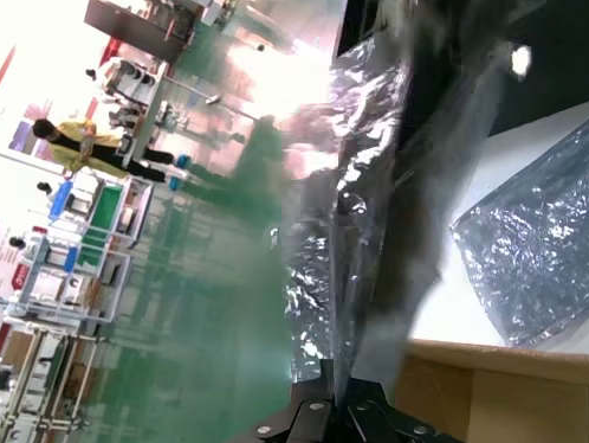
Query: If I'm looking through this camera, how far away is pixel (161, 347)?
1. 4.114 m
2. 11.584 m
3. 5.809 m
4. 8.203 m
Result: 1
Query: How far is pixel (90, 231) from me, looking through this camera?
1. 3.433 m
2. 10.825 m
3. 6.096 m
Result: 3
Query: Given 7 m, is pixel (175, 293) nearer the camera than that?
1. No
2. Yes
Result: 2
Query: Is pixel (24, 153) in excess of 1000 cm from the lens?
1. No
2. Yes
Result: 1
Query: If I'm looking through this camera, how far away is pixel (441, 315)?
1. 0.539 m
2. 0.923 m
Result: 1
